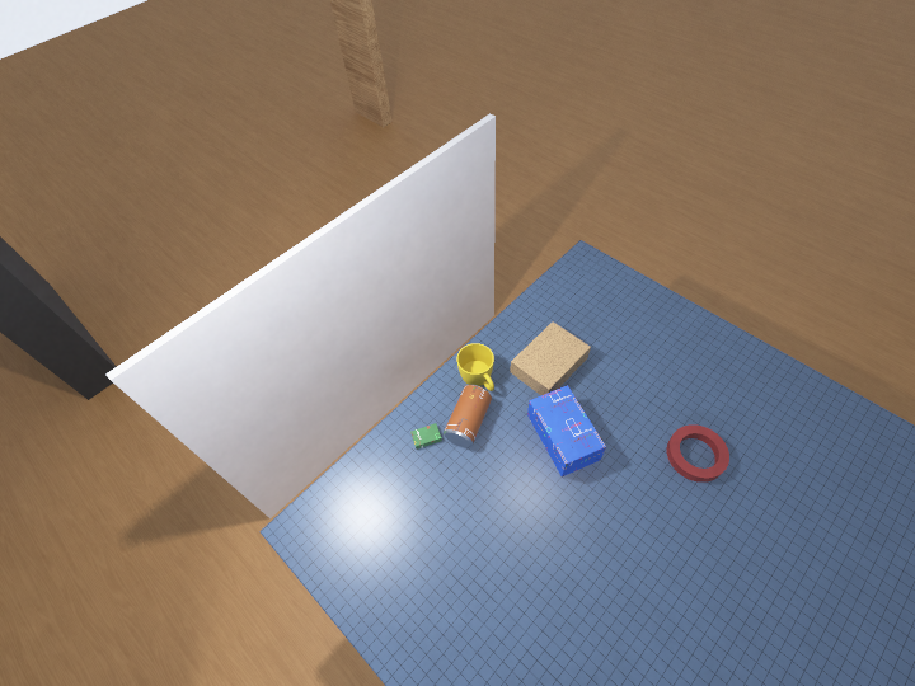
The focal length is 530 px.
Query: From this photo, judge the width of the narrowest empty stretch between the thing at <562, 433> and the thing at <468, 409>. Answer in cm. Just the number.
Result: 8
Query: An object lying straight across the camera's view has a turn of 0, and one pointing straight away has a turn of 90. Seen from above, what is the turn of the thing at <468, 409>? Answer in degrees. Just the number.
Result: 68
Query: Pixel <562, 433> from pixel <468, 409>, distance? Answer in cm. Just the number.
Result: 20
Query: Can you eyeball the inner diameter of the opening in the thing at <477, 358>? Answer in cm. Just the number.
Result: 8
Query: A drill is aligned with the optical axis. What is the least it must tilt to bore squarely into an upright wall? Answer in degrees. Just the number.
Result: 55
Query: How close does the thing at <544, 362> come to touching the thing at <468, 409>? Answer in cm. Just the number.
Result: 9
